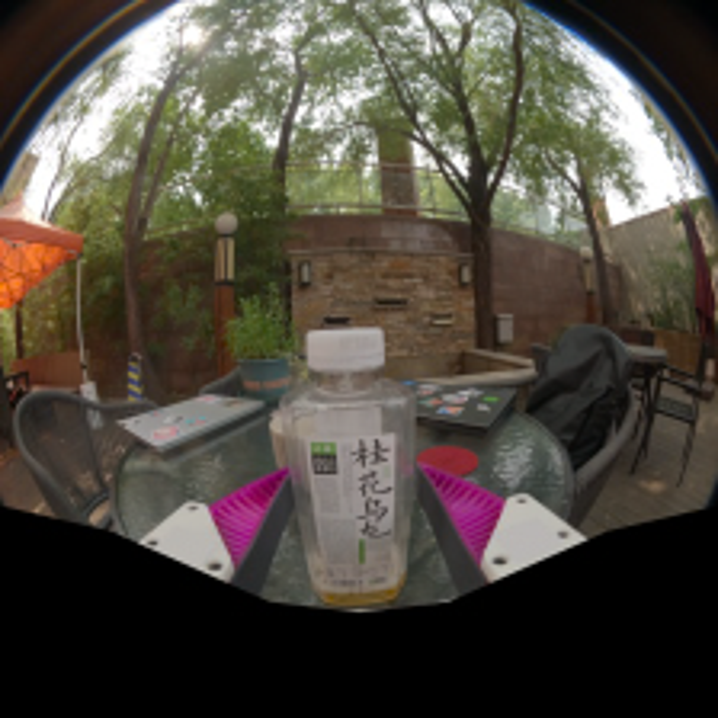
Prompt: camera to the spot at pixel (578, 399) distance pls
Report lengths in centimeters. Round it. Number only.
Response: 49

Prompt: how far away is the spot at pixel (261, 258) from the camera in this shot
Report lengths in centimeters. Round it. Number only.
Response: 276

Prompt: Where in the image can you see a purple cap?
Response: can't see any purple cap

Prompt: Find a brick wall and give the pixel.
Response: (386, 290)

